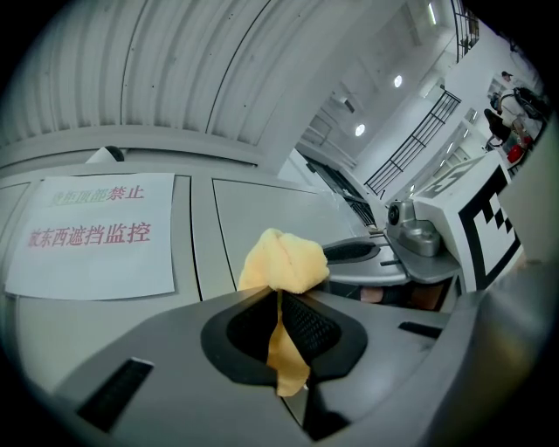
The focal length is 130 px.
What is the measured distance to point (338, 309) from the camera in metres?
0.061

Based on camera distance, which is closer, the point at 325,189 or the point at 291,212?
the point at 291,212

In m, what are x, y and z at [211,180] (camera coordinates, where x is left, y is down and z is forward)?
(0.099, -0.062, 0.181)

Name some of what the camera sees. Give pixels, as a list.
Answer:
- cloth [282,263]

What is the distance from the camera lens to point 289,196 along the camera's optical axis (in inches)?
10.18

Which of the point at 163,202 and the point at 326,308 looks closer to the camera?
the point at 326,308

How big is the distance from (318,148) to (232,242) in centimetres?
477.1

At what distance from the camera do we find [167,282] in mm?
85

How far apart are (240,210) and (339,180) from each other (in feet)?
16.455

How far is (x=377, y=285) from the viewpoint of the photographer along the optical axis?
6.2 cm

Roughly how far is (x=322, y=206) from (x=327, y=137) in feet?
16.811

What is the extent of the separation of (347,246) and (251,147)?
1336 millimetres

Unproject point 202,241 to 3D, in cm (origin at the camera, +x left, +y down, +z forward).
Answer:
(7.7, 2.1, 12.3)

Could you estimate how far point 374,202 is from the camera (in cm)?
95.9

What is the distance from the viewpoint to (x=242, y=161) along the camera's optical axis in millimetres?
1149

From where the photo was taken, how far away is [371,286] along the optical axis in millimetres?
66

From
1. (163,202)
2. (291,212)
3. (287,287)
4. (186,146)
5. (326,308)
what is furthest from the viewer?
(186,146)

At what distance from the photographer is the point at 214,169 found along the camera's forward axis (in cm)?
19.6
